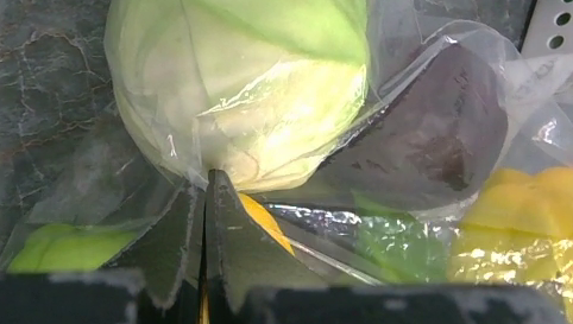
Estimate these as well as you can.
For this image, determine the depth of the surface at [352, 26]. Relative to the camera, the surface at [352, 26] sits at a depth of 15.4 cm.
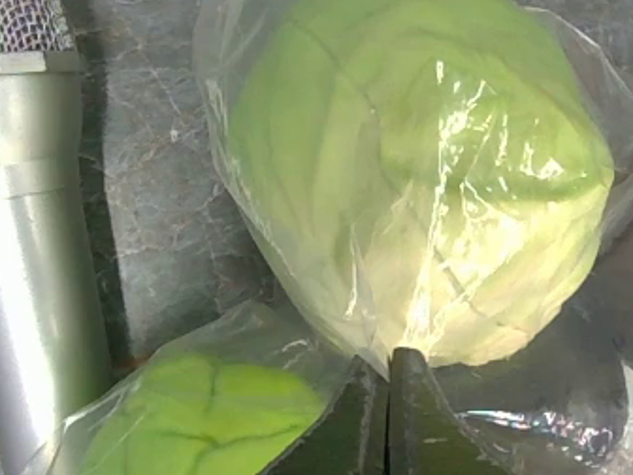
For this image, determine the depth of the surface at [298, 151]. Relative to the camera, the surface at [298, 151] sits at a depth of 14.6 cm.
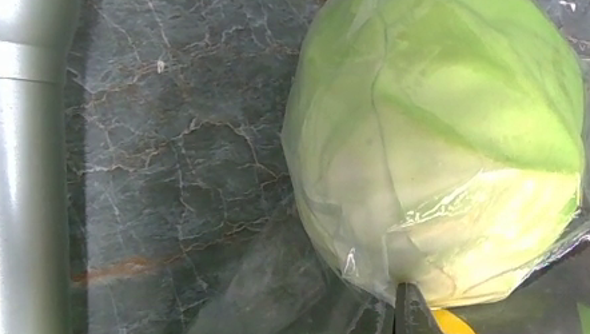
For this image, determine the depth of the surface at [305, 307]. Relative to the camera, the surface at [305, 307] sits at a depth of 21.2 cm.
